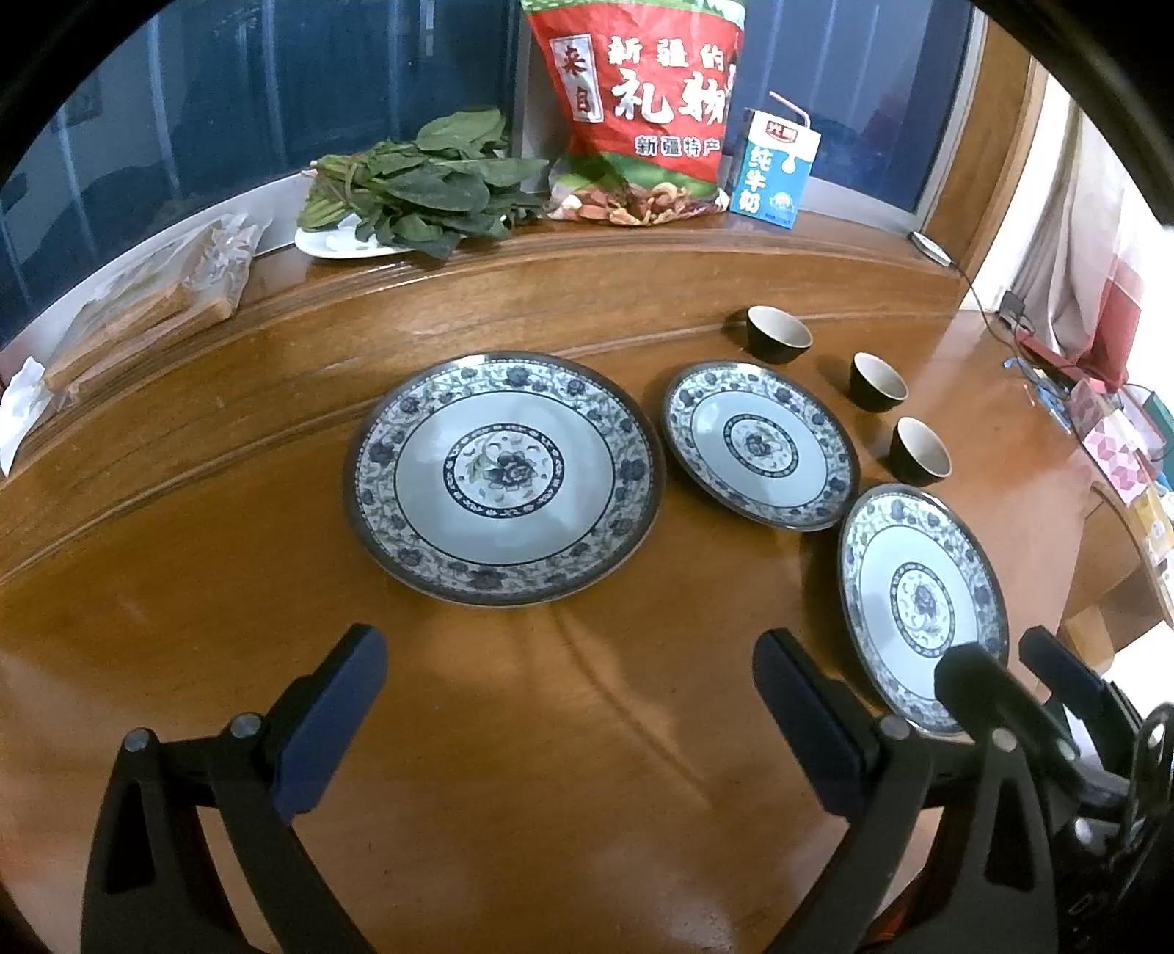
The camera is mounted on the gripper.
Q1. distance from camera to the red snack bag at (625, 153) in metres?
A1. Maybe 0.217 meters.

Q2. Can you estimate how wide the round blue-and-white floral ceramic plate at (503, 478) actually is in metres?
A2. Around 0.172 meters across.

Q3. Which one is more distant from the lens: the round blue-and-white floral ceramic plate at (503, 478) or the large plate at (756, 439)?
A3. The more distant is the large plate.

